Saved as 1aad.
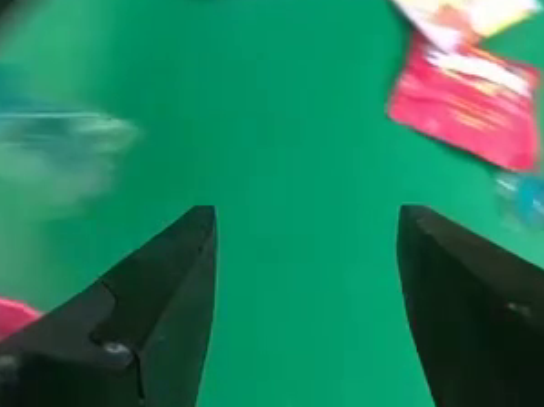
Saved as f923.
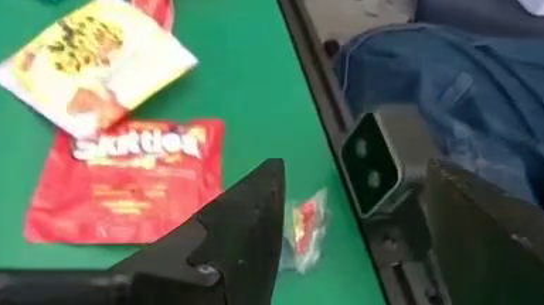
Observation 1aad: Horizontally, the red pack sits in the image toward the right.
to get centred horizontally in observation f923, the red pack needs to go right.
